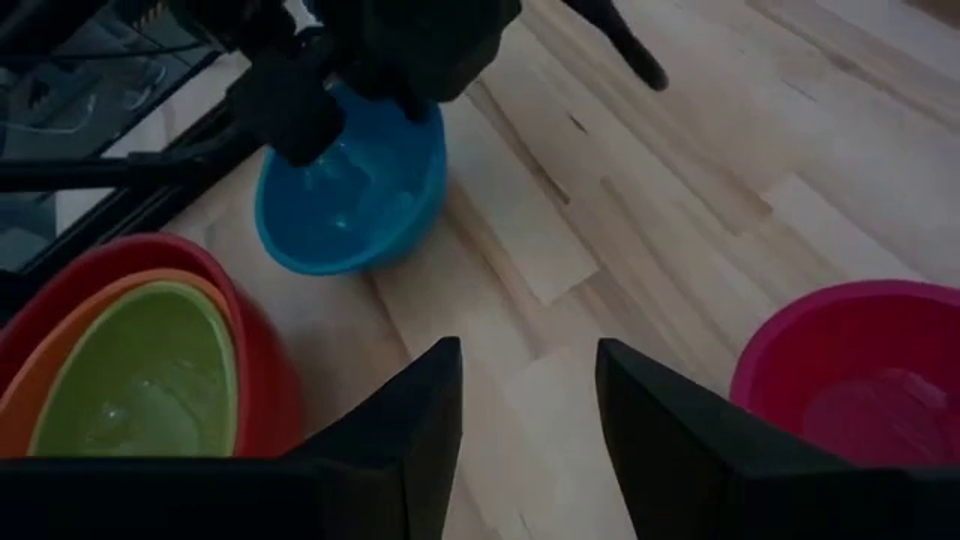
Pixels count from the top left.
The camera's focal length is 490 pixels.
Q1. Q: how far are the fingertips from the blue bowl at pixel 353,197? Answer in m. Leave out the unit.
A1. 0.288

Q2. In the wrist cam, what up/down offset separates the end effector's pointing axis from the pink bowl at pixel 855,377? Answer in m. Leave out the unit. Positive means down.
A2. 0.068

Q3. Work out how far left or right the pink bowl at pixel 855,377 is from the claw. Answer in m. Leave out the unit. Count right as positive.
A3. 0.160

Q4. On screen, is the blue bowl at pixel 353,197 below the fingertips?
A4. no

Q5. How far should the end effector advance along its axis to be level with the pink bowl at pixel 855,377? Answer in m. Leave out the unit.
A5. 0.094

